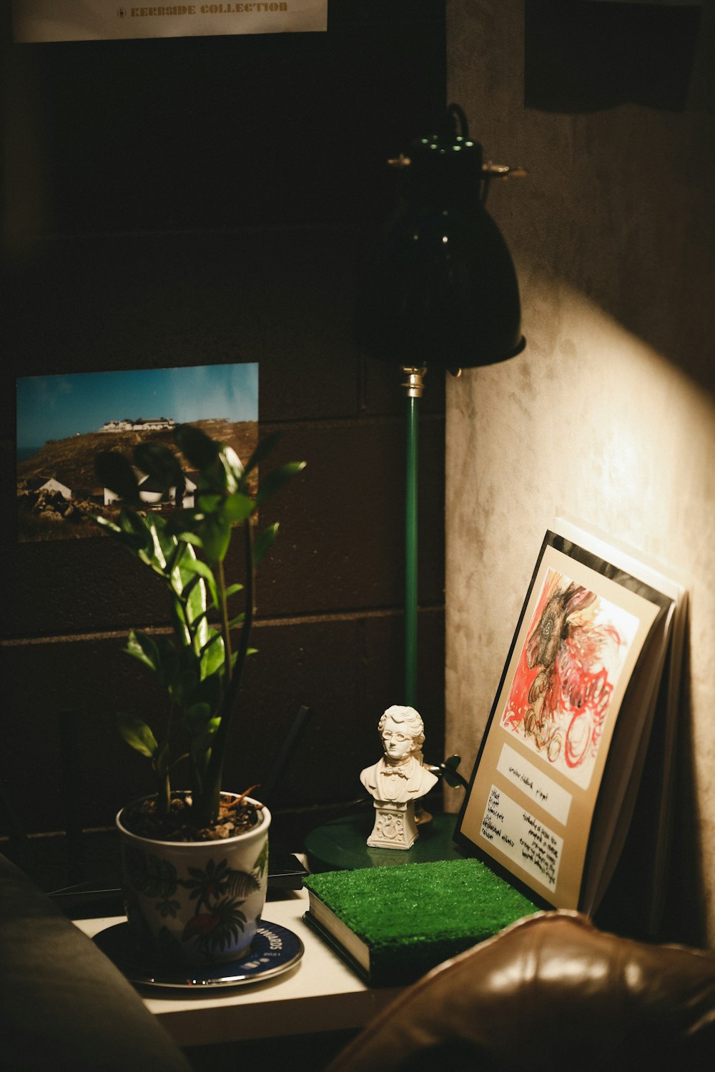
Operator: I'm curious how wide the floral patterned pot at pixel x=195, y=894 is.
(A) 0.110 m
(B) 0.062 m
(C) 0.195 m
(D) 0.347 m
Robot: A
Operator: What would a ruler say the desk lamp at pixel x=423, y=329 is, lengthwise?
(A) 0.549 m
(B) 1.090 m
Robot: A
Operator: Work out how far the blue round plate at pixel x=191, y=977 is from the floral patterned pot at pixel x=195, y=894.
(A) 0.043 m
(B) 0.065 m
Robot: B
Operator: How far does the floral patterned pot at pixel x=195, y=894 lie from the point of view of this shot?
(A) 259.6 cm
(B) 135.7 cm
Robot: B
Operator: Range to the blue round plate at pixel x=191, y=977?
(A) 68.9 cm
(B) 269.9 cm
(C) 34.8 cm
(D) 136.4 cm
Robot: D
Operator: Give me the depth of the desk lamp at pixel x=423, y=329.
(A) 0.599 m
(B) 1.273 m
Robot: B
